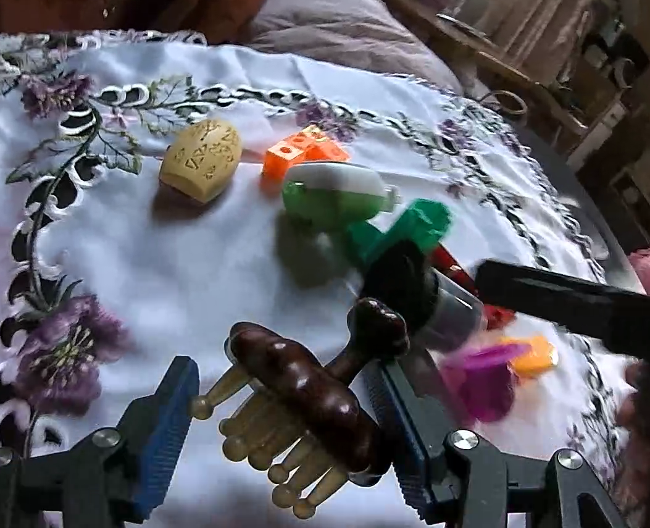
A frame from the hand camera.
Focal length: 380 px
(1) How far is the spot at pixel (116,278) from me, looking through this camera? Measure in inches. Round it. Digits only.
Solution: 6
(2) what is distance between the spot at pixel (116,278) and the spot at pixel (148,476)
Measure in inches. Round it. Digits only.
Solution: 5
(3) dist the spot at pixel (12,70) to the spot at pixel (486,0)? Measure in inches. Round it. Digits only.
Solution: 64
